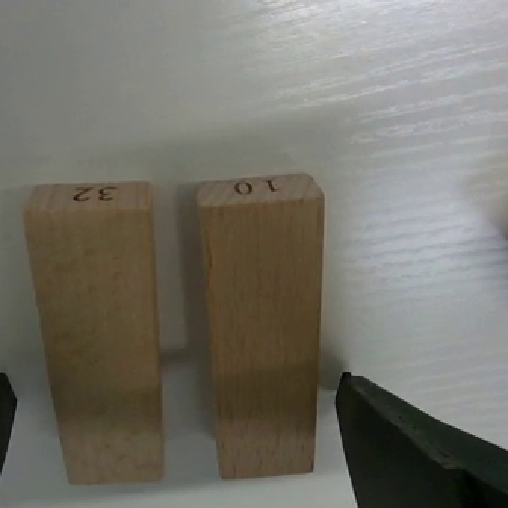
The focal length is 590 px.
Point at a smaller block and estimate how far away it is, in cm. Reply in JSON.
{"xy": [260, 224], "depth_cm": 11.6}
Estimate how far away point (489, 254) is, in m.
0.136
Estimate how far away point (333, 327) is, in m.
0.145
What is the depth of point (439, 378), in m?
0.154
